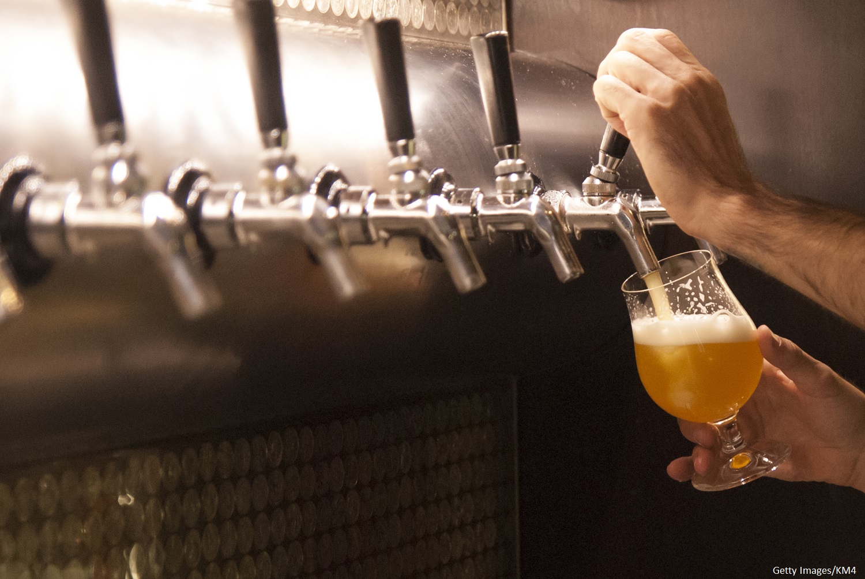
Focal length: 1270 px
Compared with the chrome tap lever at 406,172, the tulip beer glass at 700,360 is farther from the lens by 14.6cm.
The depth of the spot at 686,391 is 88.7cm.
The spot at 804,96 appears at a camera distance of 112.9cm.
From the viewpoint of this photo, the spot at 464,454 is 115.2cm away.
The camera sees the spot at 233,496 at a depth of 93.7cm.
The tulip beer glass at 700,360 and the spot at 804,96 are 36.7cm apart.
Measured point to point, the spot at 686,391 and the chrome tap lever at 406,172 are 28.5cm apart.
